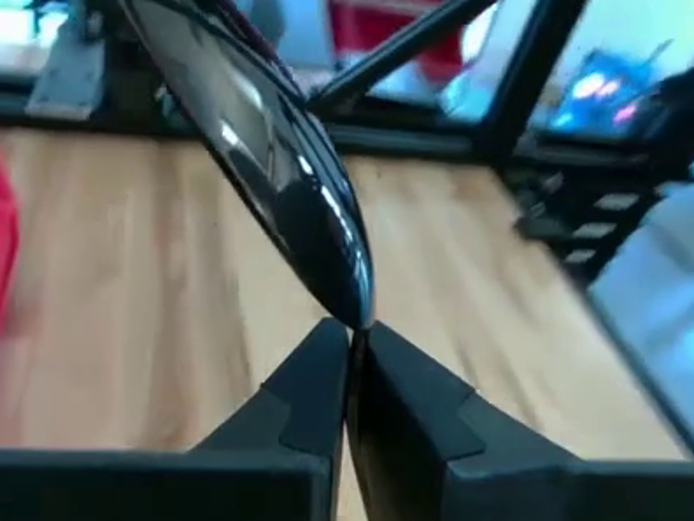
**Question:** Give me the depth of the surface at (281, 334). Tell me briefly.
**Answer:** 0.367m from the camera.

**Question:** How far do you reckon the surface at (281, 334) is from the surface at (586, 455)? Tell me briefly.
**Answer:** Looks like 0.203m.

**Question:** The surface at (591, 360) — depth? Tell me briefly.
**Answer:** Depth: 0.428m.

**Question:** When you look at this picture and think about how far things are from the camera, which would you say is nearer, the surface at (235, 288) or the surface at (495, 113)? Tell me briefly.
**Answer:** That's the surface at (235, 288).

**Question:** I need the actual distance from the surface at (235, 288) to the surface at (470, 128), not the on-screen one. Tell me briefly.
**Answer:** Just about 0.336m.

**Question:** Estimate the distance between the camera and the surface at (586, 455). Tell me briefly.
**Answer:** Its depth is about 0.364m.

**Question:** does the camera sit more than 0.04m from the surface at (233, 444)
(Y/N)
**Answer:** Y

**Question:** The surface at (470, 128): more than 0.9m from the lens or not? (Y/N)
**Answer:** N

